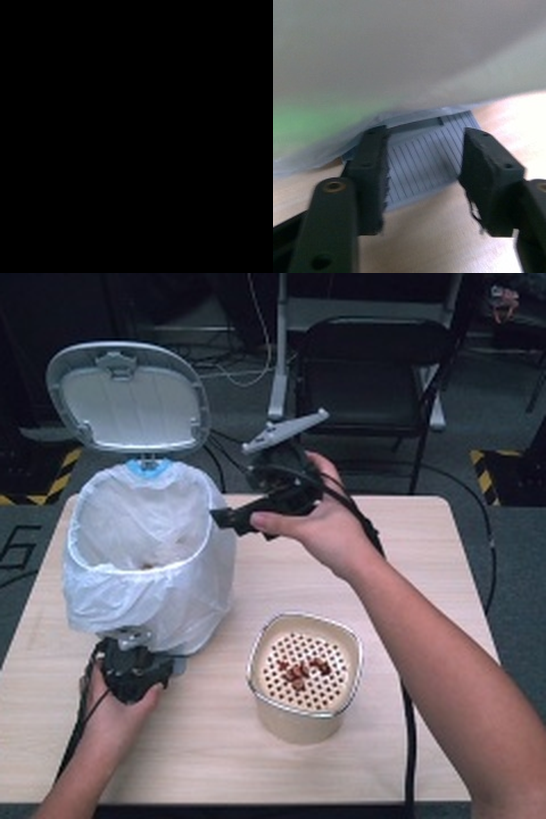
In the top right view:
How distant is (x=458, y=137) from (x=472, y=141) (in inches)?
1.07

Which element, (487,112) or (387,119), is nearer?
(387,119)

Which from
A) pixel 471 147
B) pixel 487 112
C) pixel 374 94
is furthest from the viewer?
pixel 487 112

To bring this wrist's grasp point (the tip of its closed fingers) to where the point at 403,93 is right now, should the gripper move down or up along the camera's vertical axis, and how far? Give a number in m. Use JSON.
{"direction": "up", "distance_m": 0.025}

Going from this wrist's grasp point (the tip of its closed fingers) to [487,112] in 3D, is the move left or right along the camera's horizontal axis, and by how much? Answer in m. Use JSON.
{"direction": "right", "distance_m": 0.036}

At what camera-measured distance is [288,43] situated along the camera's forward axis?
3.96 inches

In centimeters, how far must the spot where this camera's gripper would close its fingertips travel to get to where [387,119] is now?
2.3

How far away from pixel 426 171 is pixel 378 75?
1.79 inches

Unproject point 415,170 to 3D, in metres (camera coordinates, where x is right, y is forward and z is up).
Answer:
(0.003, 0.104, -0.014)

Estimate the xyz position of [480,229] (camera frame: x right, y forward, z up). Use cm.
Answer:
(3.3, 11.4, -4.3)

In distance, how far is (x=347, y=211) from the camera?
0.058m

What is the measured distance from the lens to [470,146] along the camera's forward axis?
8.8 cm

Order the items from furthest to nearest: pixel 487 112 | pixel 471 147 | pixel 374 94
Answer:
pixel 487 112 > pixel 374 94 > pixel 471 147

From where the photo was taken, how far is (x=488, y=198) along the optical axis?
7.4cm

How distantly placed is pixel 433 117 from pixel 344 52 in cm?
4.9

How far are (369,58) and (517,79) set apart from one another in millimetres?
67

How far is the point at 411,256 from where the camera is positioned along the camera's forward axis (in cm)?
10.9

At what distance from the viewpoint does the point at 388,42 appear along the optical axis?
0.100 metres

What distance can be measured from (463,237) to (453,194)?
0.021 m

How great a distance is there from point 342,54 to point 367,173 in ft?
0.184

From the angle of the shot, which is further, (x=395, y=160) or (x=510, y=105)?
(x=510, y=105)

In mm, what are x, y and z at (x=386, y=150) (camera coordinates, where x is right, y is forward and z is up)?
(-9, 90, -5)

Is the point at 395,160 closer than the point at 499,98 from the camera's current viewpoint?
Yes

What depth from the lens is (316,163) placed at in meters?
0.102

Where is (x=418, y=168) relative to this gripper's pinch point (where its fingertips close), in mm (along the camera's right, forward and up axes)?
(-5, -9, -7)

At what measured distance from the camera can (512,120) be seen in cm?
14.3

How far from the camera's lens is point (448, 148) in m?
0.110
